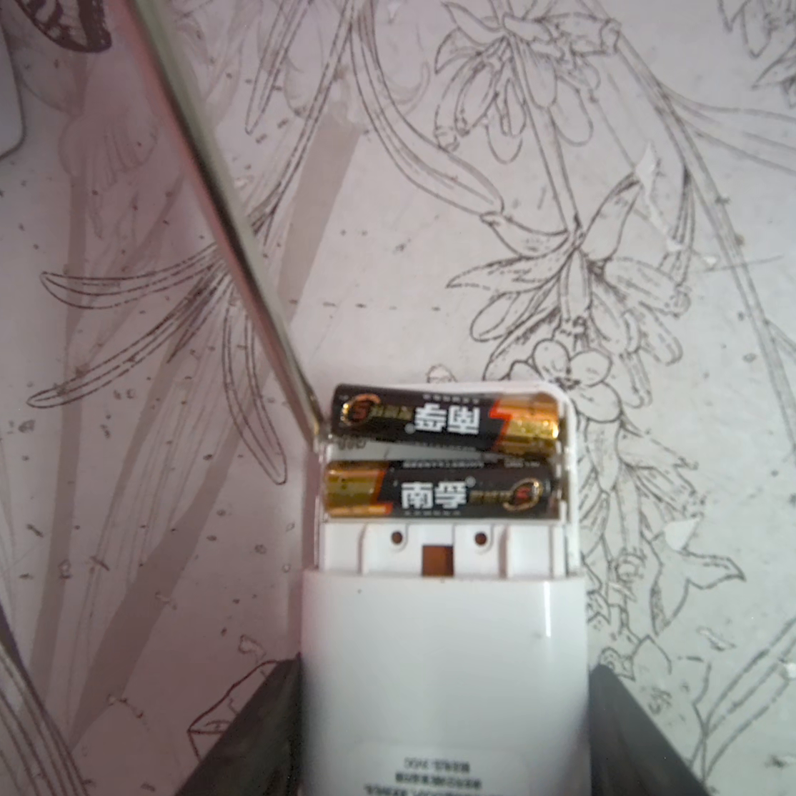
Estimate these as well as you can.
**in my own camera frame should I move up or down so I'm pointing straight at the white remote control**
up

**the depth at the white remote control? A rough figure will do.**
0.08 meters

